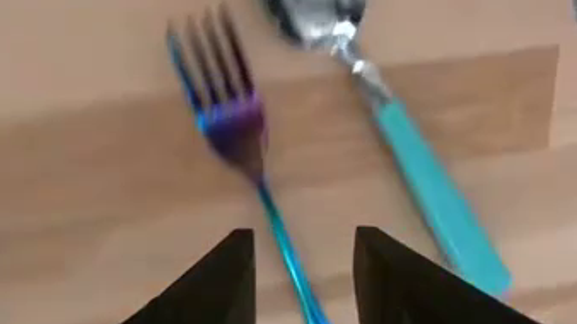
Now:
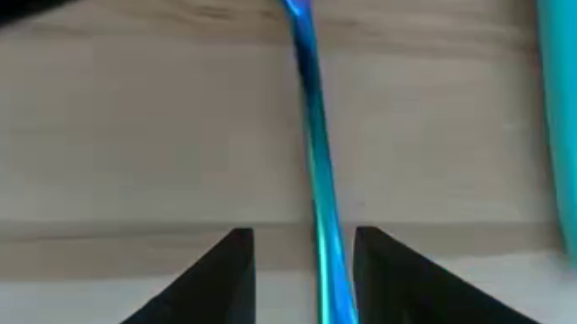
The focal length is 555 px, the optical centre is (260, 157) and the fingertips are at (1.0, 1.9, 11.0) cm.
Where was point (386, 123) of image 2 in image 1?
[322, 221]
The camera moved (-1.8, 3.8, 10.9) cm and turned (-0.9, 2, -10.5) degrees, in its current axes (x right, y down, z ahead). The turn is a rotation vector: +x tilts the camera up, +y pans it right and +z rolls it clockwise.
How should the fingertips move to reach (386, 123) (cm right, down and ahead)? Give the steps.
Match in image 1: (322, 221)
Lens distortion: small
Without the rotation = (322, 221) rotated by (0.9, -2, 10.5) degrees = (291, 220)
Shift in y = 220 − 123 = 97 px
Pixels from centre = 220 − 157 = 63 px
Depth = (focal length × move down − pixels from centre × move ahead) ÷ shift = (555 × 3.8 − 63 × 10.9) ÷ 97 = (2109 − 686.7) ÷ 97 = 1422.3 ÷ 97 = 14.7 cm
Right of the camera = (x − centre x) × depth ÷ focal length = (386 − 260) × 14.7 ÷ 555 = 3.3 cm
Down from the camera = (y − centre y) × depth ÷ focal length = (123 − 157) × 14.7 ÷ 555 = -0.9 cm
Offset = (right, down, depth) − fingertips = (3.3, -0.9, 14.7) − (1.0, 1.9, 11.0) = (2.3, -2.8, 3.7) cm
Between the fingers? no
